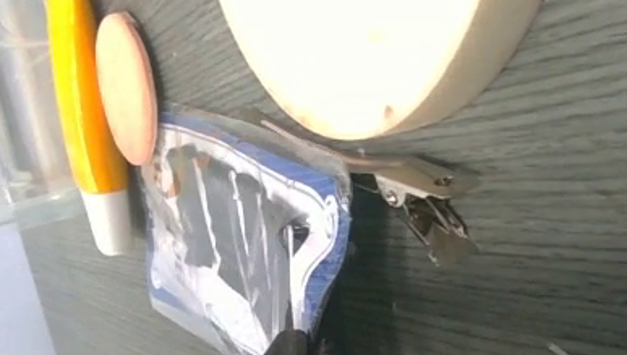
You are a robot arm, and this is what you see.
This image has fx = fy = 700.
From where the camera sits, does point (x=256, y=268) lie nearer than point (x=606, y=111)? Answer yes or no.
No
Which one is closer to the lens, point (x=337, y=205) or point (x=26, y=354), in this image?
Point (x=337, y=205)
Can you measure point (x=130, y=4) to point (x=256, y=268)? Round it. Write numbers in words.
Twelve centimetres
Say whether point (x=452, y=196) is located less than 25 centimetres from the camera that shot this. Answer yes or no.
Yes
